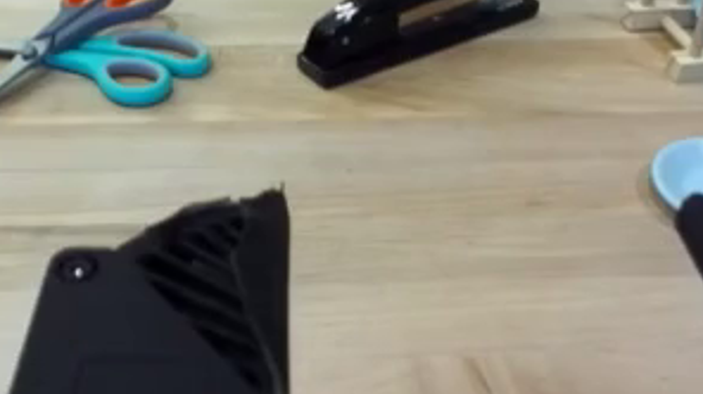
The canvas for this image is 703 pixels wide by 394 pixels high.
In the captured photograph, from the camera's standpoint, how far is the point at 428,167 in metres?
0.486

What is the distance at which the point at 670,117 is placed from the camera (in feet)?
1.738

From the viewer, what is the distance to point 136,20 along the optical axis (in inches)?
22.52

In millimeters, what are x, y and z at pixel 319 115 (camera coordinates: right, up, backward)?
(-20, 50, -523)

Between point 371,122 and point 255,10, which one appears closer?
point 371,122

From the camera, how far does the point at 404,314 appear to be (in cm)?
40.0

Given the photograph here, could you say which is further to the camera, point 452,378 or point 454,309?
point 454,309

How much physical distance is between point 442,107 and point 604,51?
13.5 centimetres

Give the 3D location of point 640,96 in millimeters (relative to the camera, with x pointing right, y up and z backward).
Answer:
(178, 63, -548)

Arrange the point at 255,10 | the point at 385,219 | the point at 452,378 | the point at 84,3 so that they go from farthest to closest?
the point at 255,10
the point at 84,3
the point at 385,219
the point at 452,378

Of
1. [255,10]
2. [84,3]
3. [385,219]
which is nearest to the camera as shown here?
[385,219]

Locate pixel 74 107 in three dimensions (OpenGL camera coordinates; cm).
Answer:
(-17.0, 5.5, -51.9)

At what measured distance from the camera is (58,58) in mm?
547

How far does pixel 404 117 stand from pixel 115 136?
0.567 feet

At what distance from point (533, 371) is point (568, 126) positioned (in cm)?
18.9

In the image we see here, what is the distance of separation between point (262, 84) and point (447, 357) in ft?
0.783

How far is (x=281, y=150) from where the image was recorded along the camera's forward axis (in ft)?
1.619

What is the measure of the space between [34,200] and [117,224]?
0.052 m

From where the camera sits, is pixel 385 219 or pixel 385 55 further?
pixel 385 55

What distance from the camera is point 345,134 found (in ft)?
1.666

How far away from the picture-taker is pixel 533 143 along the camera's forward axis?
505mm

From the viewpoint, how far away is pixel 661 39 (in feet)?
1.981

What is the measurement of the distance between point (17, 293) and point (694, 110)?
1.316 ft
